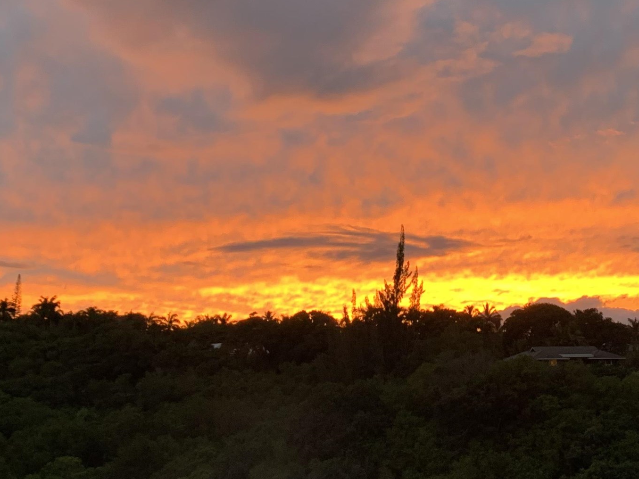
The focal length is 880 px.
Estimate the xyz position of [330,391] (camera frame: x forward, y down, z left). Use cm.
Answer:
(4069, 680, -63)

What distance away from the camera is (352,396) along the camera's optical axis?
1537 inches

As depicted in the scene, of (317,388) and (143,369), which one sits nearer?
(317,388)

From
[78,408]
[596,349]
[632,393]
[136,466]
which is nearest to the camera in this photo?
[632,393]

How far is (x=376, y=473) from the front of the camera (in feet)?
116

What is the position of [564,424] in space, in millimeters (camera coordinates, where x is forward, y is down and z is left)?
(34531, 7229, -9661)

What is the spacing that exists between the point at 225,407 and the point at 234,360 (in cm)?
1025

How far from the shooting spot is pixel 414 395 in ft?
127

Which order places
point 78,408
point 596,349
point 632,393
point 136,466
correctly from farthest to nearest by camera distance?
point 596,349, point 78,408, point 136,466, point 632,393

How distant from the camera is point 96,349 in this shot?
195ft

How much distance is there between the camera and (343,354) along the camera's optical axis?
46997 mm

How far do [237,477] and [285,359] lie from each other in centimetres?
2093

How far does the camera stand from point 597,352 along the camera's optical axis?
75.3 metres

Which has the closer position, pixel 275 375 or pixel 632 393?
pixel 632 393

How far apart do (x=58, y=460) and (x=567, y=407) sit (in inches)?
925

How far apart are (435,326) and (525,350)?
2555 cm

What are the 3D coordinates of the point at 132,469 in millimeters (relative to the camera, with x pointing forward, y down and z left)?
(44183, 10752, 8652)

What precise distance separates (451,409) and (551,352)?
39.0 m

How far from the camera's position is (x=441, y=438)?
119ft

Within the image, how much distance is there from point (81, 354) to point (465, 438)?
1225 inches

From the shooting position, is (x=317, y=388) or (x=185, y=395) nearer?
(x=317, y=388)

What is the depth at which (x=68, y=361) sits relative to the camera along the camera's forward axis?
5847 cm

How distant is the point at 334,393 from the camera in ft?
131
